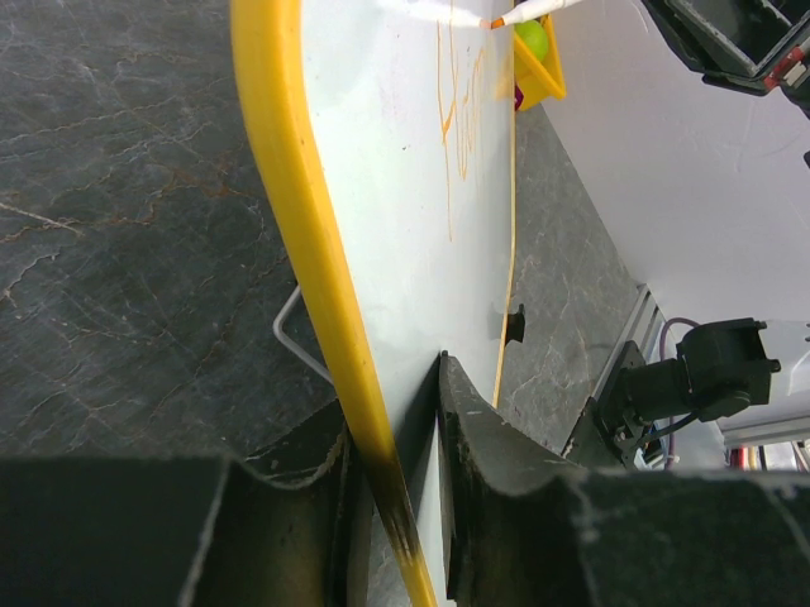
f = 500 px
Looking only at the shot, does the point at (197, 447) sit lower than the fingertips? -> yes
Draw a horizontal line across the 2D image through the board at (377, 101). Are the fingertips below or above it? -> below
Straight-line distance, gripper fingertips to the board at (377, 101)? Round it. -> ~3in
